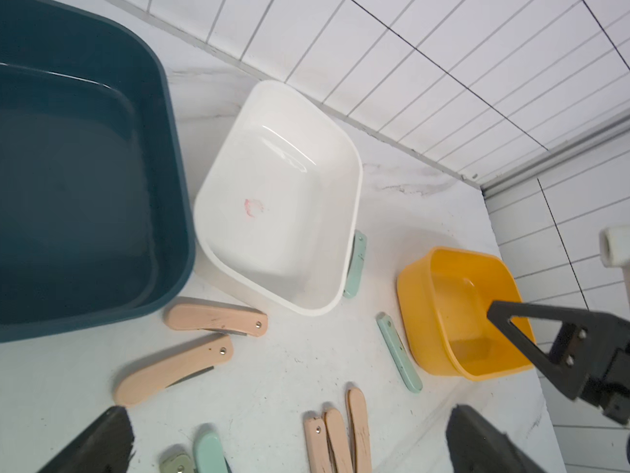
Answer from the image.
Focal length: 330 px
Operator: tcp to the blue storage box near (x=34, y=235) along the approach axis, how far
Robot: 162 millimetres
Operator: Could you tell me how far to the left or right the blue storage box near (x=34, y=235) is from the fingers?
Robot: left by 191 millimetres
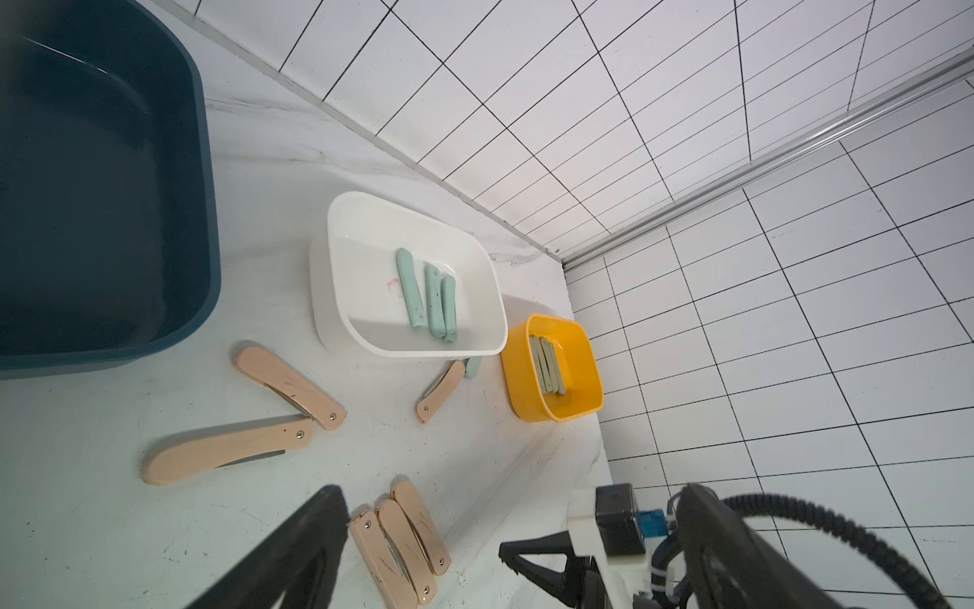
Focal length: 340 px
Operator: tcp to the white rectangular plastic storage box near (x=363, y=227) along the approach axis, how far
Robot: 323 millimetres
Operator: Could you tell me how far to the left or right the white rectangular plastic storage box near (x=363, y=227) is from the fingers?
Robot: left by 160 millimetres
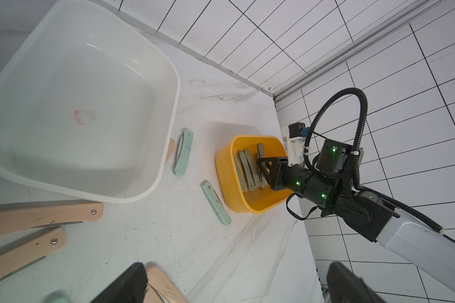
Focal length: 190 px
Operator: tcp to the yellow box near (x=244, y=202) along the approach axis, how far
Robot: 235 millimetres
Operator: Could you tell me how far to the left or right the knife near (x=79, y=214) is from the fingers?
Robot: left by 184 millimetres
